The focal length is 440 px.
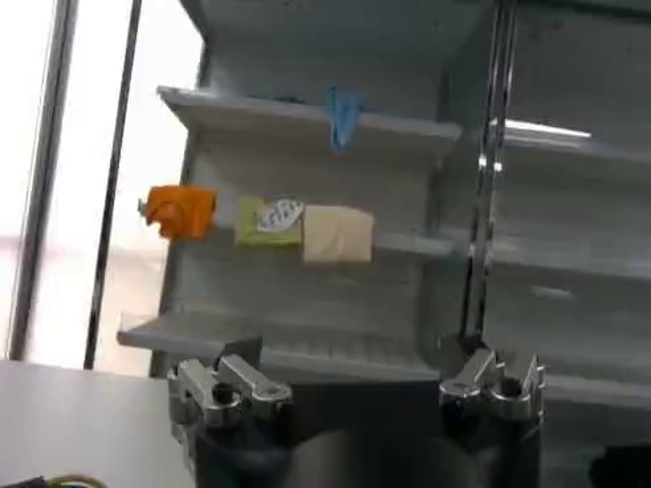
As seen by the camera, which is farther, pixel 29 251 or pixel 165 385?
pixel 29 251

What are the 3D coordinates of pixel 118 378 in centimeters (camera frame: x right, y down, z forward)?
(-31.9, 20.8, 68.2)

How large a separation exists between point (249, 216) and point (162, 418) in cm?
73.1

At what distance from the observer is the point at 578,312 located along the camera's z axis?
1.499 meters

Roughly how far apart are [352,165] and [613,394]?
3.573 ft

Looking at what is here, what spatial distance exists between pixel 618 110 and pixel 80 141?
198.8 cm

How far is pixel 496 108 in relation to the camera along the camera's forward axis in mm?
1098

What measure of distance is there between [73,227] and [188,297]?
677 mm

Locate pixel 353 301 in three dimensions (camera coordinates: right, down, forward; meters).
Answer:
(0.100, 0.206, 1.563)

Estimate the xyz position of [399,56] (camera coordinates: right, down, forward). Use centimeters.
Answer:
(27.0, -67.8, 159.1)

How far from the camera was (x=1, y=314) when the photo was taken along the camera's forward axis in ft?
6.194

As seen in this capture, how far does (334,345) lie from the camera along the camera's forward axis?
4.484 ft

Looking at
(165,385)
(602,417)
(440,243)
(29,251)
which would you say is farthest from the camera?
(29,251)

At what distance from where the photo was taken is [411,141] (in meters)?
1.343

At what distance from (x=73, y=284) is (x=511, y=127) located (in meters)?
1.757

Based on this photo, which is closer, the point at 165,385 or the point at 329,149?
the point at 165,385

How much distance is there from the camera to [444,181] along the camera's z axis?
1.419 m

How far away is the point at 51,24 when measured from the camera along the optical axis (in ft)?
6.239

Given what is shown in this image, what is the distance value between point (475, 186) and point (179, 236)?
0.800 metres

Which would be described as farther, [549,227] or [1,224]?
[1,224]

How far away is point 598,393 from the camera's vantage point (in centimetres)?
118.9

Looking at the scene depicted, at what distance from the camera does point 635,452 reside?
1292mm

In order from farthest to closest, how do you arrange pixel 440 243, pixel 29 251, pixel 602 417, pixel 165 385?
1. pixel 29 251
2. pixel 602 417
3. pixel 440 243
4. pixel 165 385
